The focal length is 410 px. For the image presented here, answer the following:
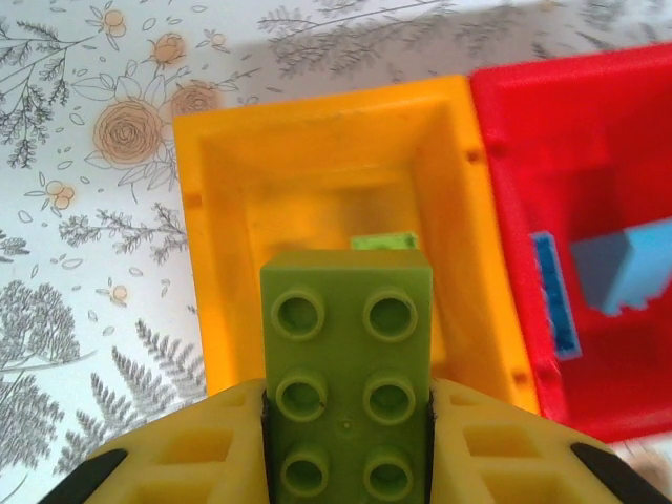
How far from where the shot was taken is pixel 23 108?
9.30 inches

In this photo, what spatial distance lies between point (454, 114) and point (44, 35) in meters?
0.246

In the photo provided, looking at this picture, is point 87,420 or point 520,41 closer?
point 87,420

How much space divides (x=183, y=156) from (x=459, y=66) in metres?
0.179

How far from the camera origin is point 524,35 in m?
0.252

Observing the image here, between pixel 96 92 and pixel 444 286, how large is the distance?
9.00 inches

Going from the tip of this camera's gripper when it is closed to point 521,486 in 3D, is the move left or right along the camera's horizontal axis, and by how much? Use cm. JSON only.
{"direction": "right", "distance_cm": 2.3}

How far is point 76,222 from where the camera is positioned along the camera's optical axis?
0.231 meters

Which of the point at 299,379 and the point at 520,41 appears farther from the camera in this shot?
the point at 520,41

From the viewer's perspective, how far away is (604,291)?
215 millimetres

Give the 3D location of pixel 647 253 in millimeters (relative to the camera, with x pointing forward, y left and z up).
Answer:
(190, -145, 0)

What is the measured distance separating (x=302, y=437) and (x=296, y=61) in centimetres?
22.3

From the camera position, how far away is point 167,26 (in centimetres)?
24.4

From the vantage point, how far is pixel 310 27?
24.7 cm

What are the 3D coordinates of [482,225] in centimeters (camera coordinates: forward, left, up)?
(16.0, -5.6, 1.1)

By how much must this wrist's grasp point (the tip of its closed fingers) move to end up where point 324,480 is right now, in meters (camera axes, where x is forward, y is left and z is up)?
(-0.014, 0.005, -0.010)

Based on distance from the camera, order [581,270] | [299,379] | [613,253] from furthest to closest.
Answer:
[581,270] > [613,253] > [299,379]

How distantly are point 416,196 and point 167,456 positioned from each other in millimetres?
193

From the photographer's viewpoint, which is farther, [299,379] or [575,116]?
[575,116]

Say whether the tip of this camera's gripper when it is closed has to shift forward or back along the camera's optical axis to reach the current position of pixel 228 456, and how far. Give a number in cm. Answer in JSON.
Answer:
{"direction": "back", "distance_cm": 3.3}

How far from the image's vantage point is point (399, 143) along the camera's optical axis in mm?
203

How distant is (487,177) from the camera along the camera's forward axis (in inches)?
6.36

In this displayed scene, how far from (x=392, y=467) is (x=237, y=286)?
117mm

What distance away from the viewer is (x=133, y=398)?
0.730ft

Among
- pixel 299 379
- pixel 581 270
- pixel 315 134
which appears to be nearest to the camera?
pixel 299 379

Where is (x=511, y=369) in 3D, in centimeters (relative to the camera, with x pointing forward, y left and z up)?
(15.4, -6.5, -4.4)

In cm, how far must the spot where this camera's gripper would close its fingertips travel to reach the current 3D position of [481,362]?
10.1
